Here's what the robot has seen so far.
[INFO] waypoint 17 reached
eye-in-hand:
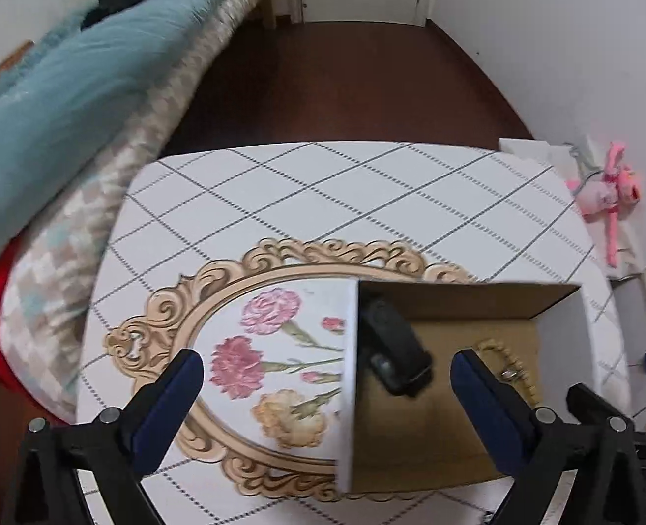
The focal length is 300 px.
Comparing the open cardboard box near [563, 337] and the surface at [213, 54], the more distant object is the surface at [213, 54].
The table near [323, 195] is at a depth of 28.4 centimeters.
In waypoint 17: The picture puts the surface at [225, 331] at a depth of 22.5 centimeters.
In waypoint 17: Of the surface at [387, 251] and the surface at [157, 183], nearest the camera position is the surface at [387, 251].
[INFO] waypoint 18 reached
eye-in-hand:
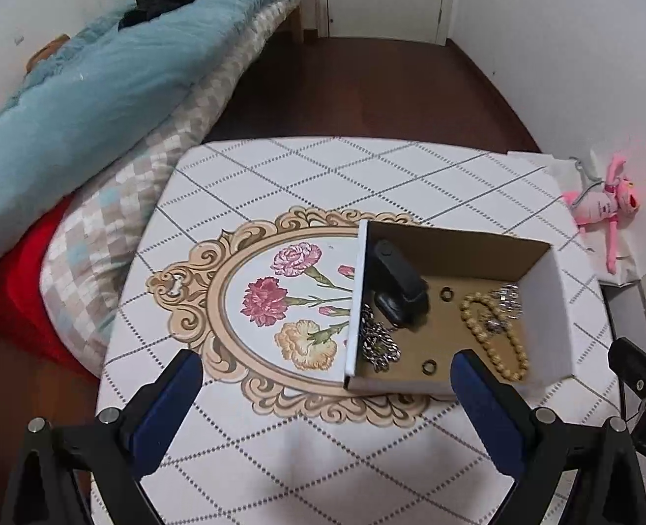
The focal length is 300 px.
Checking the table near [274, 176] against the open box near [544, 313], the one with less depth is the open box.
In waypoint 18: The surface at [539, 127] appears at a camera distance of 87.9 centimeters.
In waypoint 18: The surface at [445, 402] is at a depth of 21.6 centimeters.
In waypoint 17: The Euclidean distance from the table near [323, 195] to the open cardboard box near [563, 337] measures 25.0 centimeters.
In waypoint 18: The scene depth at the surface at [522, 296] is 25.2 centimeters.
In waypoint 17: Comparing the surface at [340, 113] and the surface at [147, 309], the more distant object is the surface at [340, 113].
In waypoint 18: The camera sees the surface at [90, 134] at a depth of 28.4 centimeters.
